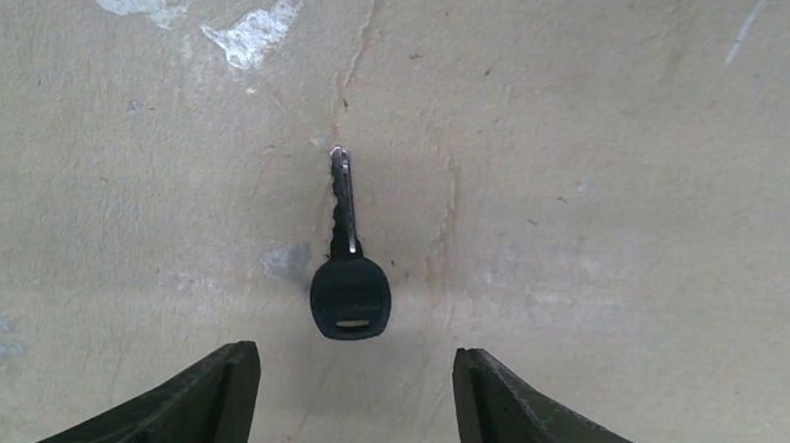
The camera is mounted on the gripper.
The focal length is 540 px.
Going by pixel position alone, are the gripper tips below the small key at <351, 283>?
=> yes
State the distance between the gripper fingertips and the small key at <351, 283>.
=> 3.3 cm
